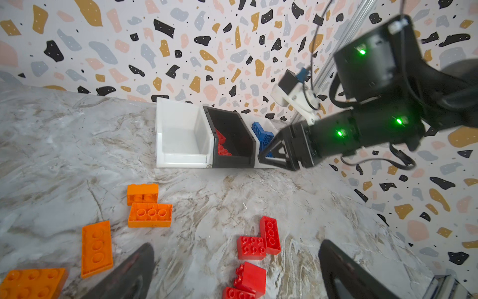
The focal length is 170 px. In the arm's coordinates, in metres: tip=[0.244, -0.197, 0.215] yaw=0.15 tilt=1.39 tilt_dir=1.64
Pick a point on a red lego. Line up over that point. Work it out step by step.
Red lego: at (269, 232)
Where the gripper would land: below the picture
Error right in the picture ≈ 0.150 m
Error up in the picture ≈ 0.140 m
Picture right, in the arm's axes = (cos(yaw), sin(yaw)) = (cos(0.15), sin(0.15)) = (0.989, 0.149)
Picture up, in the arm's axes = (-sin(yaw), cos(yaw)) = (-0.149, 0.989)
Move = error right × picture right + error up × picture up = 0.150 × (0.989, 0.149) + 0.140 × (-0.149, 0.989) = (0.127, 0.161) m
Goal = tip + move = (0.244, -0.197) + (0.127, 0.161) = (0.371, -0.036) m
Distance to move = √(0.127² + 0.161²) = 0.205 m
Lined up already (within 0.02 m)? 0.205 ≥ 0.02, so no
